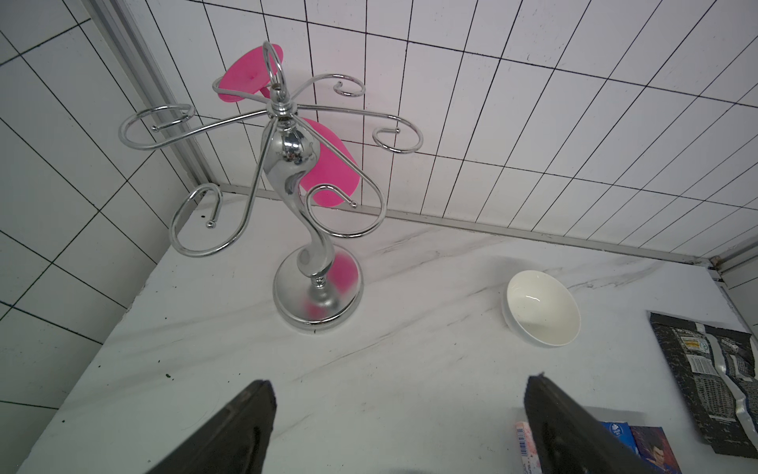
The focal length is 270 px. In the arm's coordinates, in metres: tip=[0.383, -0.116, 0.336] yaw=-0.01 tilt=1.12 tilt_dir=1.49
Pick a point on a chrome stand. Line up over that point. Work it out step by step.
Chrome stand: pixel (315, 263)
Spot straight below the gripper: (354, 434)
Gap right in the image ≈ -0.073 m
Gap up in the image ≈ 0.182 m
Image right, in the arm's axes = (cos(yaw), sin(yaw)) = (cos(-0.01), sin(-0.01)) = (1.000, -0.010)
Image up, in the arm's axes = (-sin(yaw), cos(yaw)) = (0.010, 1.000)
Move = gap right × image right + gap up × image up = -0.073 × (1.000, -0.010) + 0.182 × (0.010, 1.000) = (-0.071, 0.183) m
Target = tip + move = (0.383, -0.116) + (-0.071, 0.183) = (0.312, 0.067) m
Length of the move = √((-0.071)² + 0.183²) = 0.196 m
Lined up before the move (within 0.02 m)? 0.196 ≥ 0.02, so no
